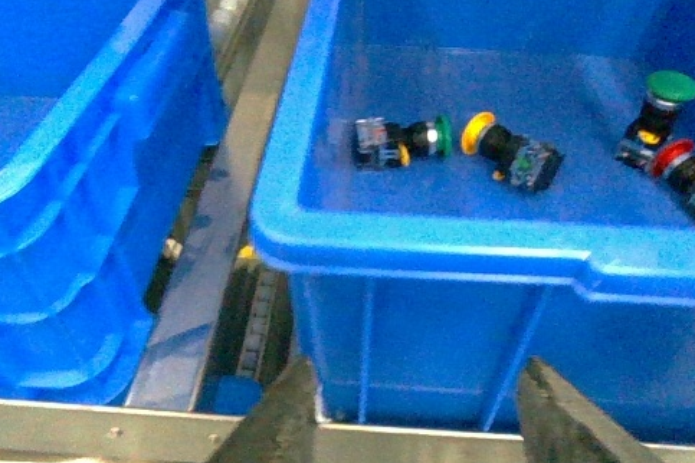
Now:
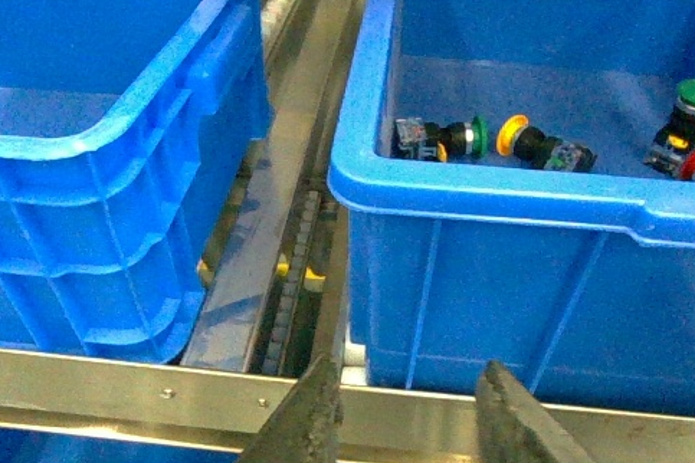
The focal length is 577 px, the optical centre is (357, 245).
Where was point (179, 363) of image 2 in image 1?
[122, 402]
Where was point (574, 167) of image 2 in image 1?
[540, 169]
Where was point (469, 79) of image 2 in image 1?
[435, 70]
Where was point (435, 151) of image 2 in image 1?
[397, 154]
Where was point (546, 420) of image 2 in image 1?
on the gripper
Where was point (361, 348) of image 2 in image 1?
hidden
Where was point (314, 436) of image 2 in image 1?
on the gripper
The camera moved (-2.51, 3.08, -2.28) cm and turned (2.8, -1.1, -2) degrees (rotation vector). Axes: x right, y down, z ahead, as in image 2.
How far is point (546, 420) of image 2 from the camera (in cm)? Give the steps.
Match in image 1: it moves with the camera, so can't triangulate
Estimated depth ~ 8.1 cm
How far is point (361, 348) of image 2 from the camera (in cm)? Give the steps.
Match in image 1: hidden, so can't triangulate
Estimated depth ~ 32.7 cm
